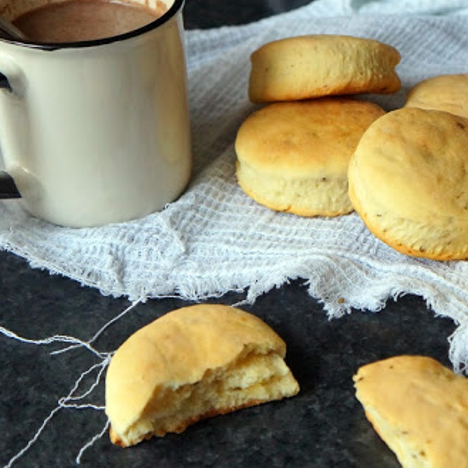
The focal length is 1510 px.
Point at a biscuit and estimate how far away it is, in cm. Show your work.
Location: (192, 371)
Edge pixels: (107, 400), (282, 342)
Apparent span = √((282 − 107)² + (400 − 342)²) = 184 px
Real span ≈ 6.2 cm
Depth = focal length × real span ÷ apparent span = 1510 × 6.2 ÷ 184 = 50.9 cm
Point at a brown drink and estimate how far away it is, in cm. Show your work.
Location: (84, 20)
Edge pixels: (14, 24), (161, 13)
Apparent span = √((161 − 14)² + (24 − 13)²) = 147 px
Real span ≈ 5.7 cm
Depth = focal length × real span ÷ apparent span = 1510 × 5.7 ÷ 147 = 58.6 cm
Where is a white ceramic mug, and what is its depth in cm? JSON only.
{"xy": [78, 101], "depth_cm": 54.9}
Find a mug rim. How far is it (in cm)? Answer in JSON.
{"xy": [96, 41], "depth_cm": 53.7}
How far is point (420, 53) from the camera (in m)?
0.70
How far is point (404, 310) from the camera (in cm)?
55.3
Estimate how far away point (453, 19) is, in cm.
72.4
